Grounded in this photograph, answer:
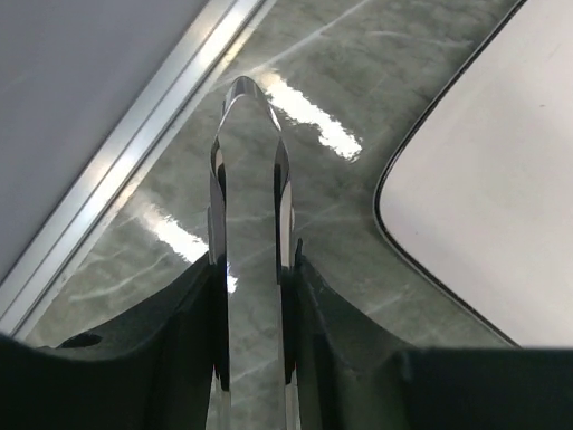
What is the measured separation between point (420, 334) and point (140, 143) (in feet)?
0.536

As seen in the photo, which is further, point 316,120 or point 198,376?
point 316,120

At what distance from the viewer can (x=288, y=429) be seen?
221 mm

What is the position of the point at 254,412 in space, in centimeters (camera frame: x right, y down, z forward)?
(-1.7, 10.1, 22.2)

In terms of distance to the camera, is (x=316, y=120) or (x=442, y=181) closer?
(x=442, y=181)

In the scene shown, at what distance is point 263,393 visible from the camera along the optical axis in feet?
0.724

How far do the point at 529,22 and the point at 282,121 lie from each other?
0.344 feet

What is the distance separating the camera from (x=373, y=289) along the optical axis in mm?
212

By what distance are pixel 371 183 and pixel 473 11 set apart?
0.087 meters

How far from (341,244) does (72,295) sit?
0.135 m

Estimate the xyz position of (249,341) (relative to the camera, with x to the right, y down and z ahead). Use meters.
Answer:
(-0.018, 0.062, 0.217)

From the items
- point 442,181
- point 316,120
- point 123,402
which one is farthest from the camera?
point 316,120

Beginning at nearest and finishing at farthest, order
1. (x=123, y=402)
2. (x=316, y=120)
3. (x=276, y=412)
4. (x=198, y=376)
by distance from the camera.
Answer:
1. (x=123, y=402)
2. (x=198, y=376)
3. (x=316, y=120)
4. (x=276, y=412)

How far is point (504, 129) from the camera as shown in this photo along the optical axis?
0.179 m

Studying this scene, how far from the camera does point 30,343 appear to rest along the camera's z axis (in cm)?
21.8

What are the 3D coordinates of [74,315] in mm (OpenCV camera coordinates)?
(-106, 50, 216)

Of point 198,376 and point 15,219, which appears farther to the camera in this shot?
point 15,219

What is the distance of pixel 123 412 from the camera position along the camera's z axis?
5.4 cm

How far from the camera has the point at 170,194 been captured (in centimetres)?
20.6

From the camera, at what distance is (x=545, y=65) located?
17.3 centimetres

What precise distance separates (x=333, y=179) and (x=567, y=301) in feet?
0.378

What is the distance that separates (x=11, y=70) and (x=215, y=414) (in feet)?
0.592

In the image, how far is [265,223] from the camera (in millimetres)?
208
